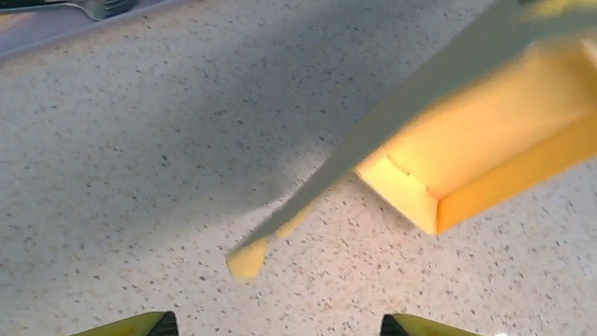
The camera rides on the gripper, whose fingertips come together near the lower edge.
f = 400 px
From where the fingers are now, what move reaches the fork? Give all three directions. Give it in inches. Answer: left 6.5 in, up 2.3 in and forward 12.6 in
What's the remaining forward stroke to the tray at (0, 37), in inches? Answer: roughly 11.6 in
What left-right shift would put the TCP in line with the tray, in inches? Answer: left 9.7 in
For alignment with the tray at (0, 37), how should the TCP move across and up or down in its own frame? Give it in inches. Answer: left 9.7 in and up 1.4 in
